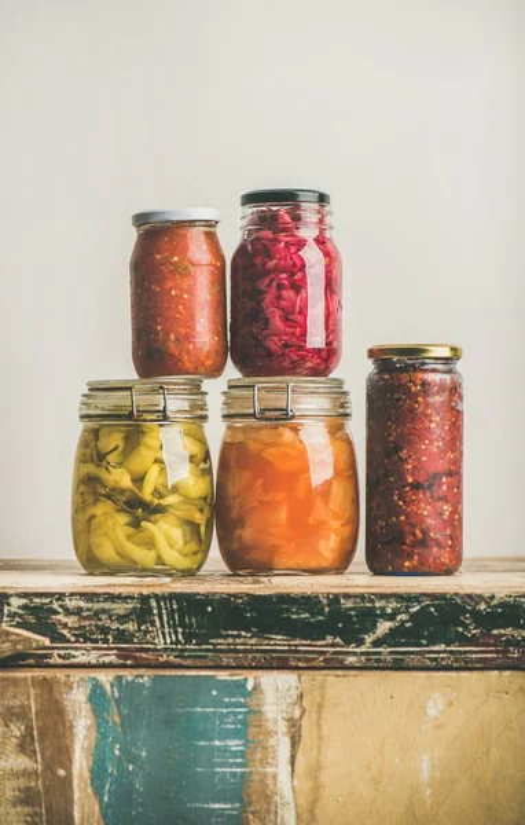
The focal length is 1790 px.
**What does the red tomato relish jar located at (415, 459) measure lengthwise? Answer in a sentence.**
That's around 0.16 metres.

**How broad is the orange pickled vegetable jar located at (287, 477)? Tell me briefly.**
Something like 0.10 metres.

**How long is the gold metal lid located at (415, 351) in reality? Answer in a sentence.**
I'd guess 0.07 metres.

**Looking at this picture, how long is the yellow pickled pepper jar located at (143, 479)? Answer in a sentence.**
It measures roughly 0.14 metres.

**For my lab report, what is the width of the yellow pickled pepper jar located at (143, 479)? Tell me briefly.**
0.10 metres or so.

